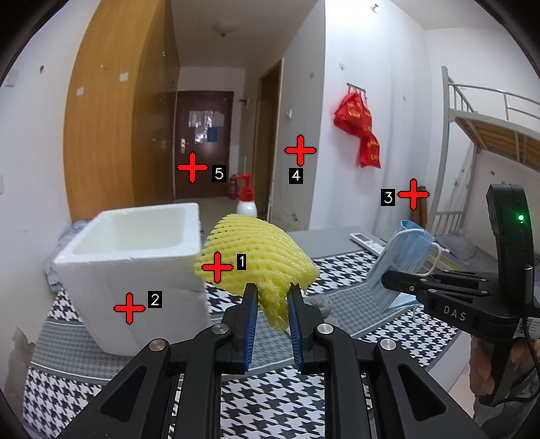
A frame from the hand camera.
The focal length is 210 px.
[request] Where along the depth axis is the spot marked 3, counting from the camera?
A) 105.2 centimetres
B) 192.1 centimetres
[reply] B)
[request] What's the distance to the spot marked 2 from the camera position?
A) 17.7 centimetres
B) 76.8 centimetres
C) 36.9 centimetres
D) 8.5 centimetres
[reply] A)
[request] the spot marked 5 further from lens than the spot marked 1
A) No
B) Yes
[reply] B)
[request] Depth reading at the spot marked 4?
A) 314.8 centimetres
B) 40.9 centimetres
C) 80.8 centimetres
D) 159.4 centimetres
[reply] D)
